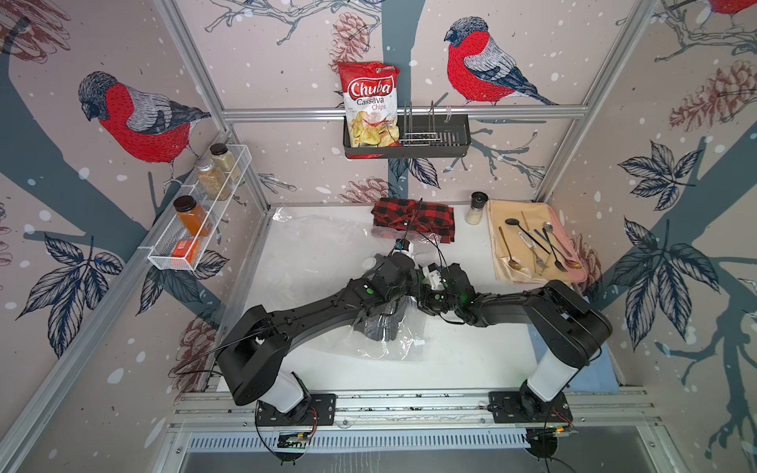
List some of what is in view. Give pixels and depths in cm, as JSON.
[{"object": "spice jar silver lid", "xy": [214, 181], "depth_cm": 76.9}, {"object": "white handled fork", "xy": [525, 239], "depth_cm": 109.2}, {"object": "glass shaker black lid", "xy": [475, 214], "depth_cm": 113.9}, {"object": "black ladle spoon", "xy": [511, 222], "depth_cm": 115.6}, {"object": "gold spoon", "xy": [513, 264], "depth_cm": 101.8}, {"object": "iridescent spoon", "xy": [570, 263], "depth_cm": 101.9}]
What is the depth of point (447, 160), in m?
1.153
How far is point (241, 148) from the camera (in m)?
0.899
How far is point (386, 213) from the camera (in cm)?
116.3
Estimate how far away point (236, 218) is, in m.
1.084
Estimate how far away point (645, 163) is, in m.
0.758
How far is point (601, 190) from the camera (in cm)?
93.0
